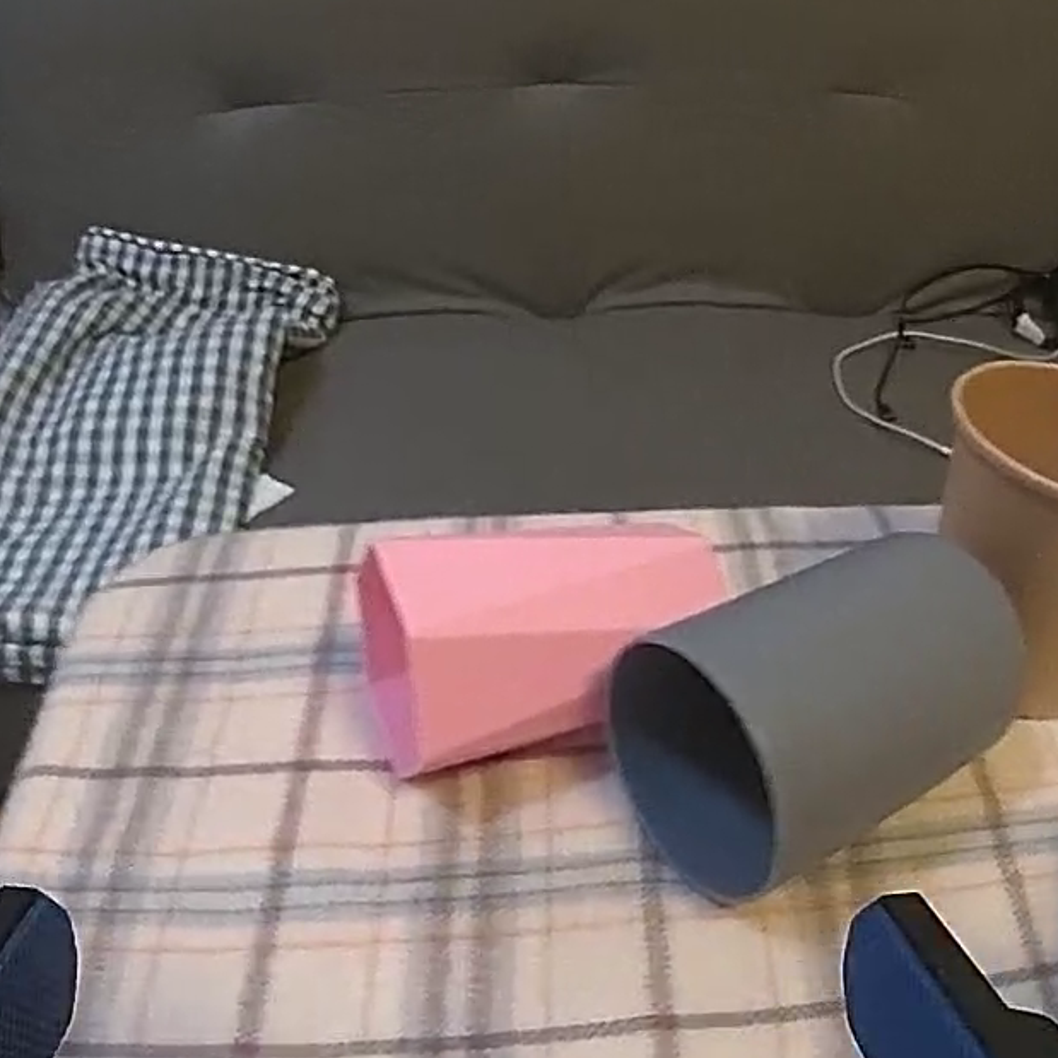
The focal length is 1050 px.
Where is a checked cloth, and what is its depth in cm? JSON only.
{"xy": [106, 433], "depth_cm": 79.1}
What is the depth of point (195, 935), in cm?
26.1
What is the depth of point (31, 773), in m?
0.307
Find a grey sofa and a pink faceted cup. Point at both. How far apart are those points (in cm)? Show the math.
Grey sofa: pixel (530, 159), depth ≈ 95.7 cm
Pink faceted cup: pixel (530, 653), depth ≈ 26.9 cm
Difference across the image ≈ 45.6 cm
Depth difference = 95.7 − 26.9 = 68.8 cm
Distance = √(difference across the image² + depth difference²) = √(45.6² + 68.8²) = 82.5 cm
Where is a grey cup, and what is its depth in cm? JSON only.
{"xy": [814, 734], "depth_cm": 22.6}
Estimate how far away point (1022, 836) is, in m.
0.270
